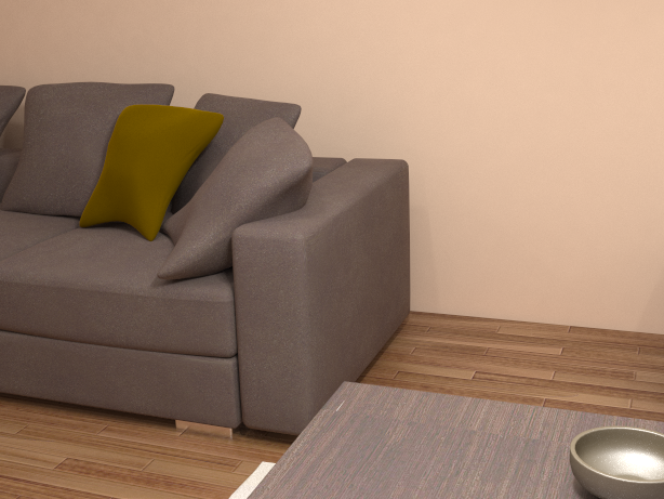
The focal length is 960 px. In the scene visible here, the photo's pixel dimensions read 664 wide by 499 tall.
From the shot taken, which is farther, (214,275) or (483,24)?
(483,24)

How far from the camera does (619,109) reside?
13.0 ft

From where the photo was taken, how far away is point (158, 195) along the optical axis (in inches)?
143

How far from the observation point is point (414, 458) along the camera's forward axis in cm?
200

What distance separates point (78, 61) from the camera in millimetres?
4743

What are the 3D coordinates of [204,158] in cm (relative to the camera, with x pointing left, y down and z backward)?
(51, -37, -384)

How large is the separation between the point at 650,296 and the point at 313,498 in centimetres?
266

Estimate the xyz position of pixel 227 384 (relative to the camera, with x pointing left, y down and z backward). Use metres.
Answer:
(0.35, 0.45, -3.21)

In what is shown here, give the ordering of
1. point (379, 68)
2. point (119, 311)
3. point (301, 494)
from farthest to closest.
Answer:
point (379, 68) > point (119, 311) > point (301, 494)

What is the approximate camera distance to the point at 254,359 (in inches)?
124

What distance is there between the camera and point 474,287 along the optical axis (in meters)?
4.37

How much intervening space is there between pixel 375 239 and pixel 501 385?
72 cm

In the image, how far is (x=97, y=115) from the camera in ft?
13.4

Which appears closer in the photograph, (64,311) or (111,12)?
(64,311)

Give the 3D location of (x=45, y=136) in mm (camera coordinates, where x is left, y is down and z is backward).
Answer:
(1258, -495, -4128)

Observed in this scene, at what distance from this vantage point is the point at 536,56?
4006 mm

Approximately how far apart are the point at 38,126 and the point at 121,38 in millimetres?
716

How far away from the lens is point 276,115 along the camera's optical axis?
3.71 meters

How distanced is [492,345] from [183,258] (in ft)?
5.05

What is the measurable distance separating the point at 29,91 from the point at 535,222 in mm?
2362

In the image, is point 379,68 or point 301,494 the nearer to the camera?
point 301,494

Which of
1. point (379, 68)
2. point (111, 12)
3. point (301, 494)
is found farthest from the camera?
point (111, 12)

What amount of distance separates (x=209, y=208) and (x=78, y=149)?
45.0 inches
